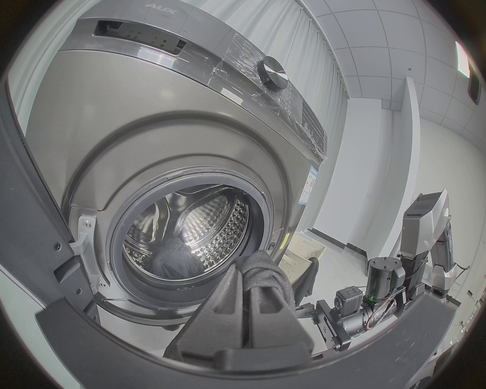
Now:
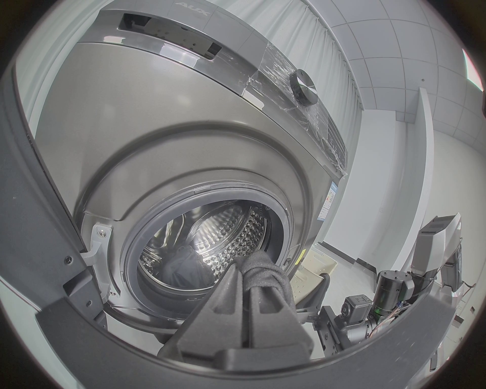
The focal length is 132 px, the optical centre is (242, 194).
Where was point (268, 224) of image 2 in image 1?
[250, 210]
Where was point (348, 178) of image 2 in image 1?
[335, 165]
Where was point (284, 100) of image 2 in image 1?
[251, 87]
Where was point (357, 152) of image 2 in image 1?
[342, 140]
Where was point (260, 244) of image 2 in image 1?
[244, 230]
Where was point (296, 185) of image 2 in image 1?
[272, 169]
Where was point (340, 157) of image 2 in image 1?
[317, 141]
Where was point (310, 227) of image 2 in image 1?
[291, 211]
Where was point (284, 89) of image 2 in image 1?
[251, 76]
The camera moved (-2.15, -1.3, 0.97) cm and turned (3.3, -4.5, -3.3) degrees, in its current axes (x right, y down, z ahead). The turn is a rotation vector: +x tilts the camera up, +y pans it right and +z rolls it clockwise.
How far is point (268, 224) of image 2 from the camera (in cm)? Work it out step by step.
Same point in image 1: (250, 210)
Lens distortion: small
With the camera's turn undone = (250, 210) rotated by (-3.3, 4.5, 3.3) degrees = (259, 219)
Parallax in x = 259 - 268 = -9 px, too small to triangulate
Depth by eye ≈ 31.9 cm
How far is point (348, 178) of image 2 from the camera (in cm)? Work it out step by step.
Same point in image 1: (335, 165)
Lens distortion: too large to triangulate
Depth by eye ≈ 190.0 cm
